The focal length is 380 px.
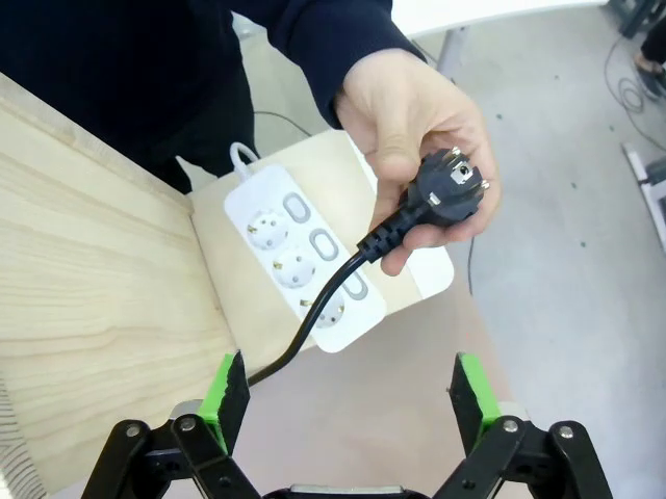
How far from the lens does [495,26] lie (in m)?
1.481

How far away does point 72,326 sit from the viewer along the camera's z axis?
14.6 cm

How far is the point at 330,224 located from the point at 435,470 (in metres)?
0.305

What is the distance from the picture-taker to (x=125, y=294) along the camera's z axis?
0.205 meters

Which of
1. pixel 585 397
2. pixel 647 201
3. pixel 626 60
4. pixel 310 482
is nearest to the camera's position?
pixel 310 482

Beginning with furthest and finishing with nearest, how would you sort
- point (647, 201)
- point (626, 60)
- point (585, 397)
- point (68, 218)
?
1. point (626, 60)
2. point (647, 201)
3. point (585, 397)
4. point (68, 218)

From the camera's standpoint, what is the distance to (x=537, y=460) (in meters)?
0.077

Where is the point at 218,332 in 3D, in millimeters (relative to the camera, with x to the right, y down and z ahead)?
(-107, 68, 332)

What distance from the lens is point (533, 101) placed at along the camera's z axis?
1405 mm

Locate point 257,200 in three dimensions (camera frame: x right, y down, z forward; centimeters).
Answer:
(-6.9, -5.3, 33.6)

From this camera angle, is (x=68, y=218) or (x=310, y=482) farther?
(x=310, y=482)

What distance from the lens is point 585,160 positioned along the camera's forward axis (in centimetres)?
135.1

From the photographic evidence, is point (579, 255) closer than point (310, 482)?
No

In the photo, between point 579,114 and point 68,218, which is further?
point 579,114

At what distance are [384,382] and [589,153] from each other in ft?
5.124

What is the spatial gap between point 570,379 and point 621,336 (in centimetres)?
31.6

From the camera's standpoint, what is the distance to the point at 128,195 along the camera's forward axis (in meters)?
0.252

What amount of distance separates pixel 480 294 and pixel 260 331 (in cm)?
111.7

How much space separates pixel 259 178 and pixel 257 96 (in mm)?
1309

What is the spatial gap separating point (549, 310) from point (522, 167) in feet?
1.884

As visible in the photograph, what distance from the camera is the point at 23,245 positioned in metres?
0.128

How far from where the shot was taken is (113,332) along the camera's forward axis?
0.179 meters

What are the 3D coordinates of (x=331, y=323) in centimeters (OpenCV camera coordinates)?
(-0.2, 5.6, 31.7)
